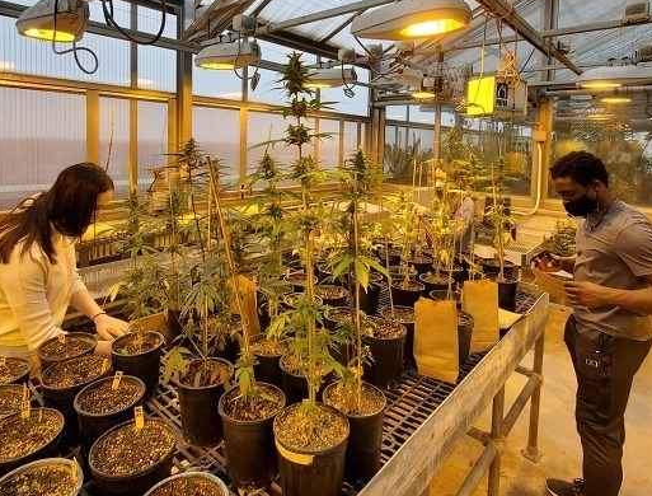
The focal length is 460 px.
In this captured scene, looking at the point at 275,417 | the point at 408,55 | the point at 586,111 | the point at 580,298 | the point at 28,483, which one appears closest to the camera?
the point at 28,483

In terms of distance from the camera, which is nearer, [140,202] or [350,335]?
[350,335]

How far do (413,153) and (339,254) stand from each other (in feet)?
20.7

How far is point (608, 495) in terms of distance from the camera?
5.93 feet

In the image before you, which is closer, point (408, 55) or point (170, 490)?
point (170, 490)

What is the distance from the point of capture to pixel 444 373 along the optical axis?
67.1 inches

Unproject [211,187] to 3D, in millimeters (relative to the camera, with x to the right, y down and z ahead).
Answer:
(-355, -186, 1420)

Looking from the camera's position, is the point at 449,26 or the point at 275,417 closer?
the point at 275,417

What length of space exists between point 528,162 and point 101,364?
583 centimetres

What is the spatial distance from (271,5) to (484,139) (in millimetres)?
3190

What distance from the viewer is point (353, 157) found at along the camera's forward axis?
152 centimetres

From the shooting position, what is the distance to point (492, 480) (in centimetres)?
202

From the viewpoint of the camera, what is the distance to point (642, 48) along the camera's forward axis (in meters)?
4.05

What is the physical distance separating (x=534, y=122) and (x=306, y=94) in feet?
15.4

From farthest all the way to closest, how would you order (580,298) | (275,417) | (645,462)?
(645,462), (580,298), (275,417)

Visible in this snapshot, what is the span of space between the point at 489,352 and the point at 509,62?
6.70 ft

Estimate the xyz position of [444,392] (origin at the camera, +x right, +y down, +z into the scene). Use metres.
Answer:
(0.42, 0.52, 1.64)

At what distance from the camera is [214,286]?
144cm

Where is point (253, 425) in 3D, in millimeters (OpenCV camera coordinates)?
(-182, 446, 1141)

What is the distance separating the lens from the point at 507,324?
6.74ft

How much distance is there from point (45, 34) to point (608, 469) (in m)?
3.31

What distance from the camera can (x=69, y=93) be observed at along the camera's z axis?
12.5 feet

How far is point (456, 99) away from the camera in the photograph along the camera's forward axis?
4.97 meters
